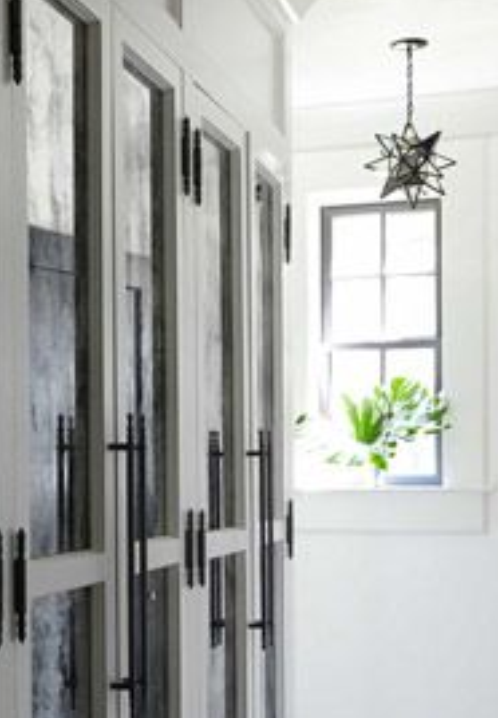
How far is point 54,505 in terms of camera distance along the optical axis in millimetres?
2098

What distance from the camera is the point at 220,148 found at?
10.5 ft

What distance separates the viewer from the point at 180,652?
2668mm

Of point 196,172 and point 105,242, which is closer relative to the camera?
point 105,242

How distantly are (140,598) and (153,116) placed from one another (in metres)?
0.93

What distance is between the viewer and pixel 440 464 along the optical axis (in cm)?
548

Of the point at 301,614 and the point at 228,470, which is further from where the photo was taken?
the point at 301,614

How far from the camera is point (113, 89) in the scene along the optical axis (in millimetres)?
2382

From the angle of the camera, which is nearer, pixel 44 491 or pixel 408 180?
pixel 44 491

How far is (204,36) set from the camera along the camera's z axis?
119 inches

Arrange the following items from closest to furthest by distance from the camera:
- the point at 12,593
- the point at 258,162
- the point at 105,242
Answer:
the point at 12,593
the point at 105,242
the point at 258,162

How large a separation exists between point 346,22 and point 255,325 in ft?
4.87

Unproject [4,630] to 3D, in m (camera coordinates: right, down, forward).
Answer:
(-0.32, 0.35, 1.83)

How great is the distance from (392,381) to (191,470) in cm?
277

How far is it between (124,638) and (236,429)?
0.99 metres

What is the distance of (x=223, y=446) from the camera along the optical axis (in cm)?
318

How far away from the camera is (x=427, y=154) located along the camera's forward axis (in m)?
4.79

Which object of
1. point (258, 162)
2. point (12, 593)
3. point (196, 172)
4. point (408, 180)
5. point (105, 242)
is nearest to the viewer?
point (12, 593)

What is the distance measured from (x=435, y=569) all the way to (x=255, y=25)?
2.56 meters

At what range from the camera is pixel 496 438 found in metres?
5.41

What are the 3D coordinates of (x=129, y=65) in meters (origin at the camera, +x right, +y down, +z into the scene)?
(-0.21, -0.51, 2.54)

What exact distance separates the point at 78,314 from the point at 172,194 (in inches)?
22.7

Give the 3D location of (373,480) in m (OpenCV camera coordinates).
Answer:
(0.48, 0.47, 5.52)
